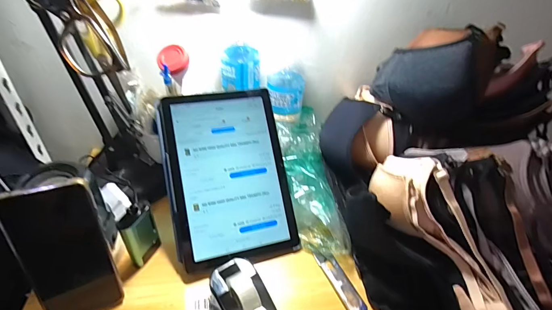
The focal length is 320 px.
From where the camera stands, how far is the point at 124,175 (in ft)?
1.663

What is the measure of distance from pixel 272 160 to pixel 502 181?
0.296 meters

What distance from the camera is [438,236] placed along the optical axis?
0.402 meters

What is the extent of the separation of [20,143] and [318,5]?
48.3 centimetres

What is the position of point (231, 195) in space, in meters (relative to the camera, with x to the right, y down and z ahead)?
(-0.061, 0.055, 0.438)

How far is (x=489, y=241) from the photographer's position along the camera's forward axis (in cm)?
40.5

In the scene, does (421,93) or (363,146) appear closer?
(421,93)

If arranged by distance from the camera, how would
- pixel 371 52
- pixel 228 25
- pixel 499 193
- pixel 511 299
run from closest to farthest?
1. pixel 511 299
2. pixel 499 193
3. pixel 228 25
4. pixel 371 52

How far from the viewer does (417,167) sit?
0.404 metres

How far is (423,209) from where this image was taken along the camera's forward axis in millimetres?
395

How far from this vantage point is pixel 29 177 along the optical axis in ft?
1.142

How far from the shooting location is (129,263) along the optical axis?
0.418 meters

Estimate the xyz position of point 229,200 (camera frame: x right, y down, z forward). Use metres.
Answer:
(-0.063, 0.062, 0.436)

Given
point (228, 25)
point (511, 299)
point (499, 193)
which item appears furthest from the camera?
point (228, 25)

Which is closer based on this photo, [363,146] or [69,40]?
[69,40]

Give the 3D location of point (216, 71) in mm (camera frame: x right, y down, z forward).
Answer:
(-95, -133, 514)

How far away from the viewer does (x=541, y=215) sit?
1.334ft

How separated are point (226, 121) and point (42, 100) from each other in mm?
317

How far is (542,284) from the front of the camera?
0.365 meters

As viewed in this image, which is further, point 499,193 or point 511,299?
point 499,193

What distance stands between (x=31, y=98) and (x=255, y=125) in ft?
1.184

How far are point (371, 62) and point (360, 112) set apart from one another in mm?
122

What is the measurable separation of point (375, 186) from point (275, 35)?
0.279m
